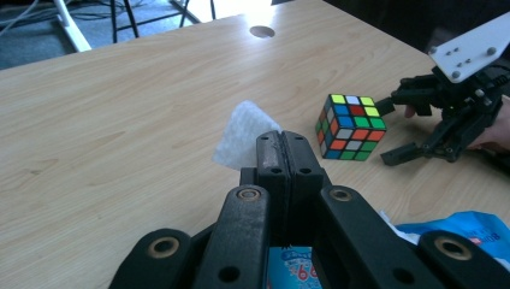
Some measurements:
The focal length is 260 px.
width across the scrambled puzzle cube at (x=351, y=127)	8.0 cm.
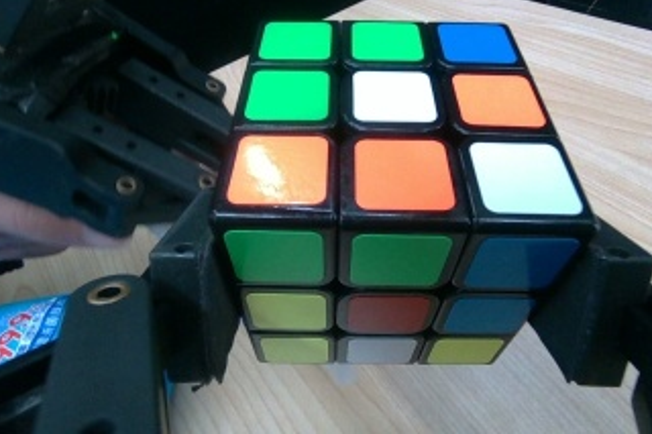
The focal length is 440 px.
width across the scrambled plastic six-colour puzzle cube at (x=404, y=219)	5.8 cm.
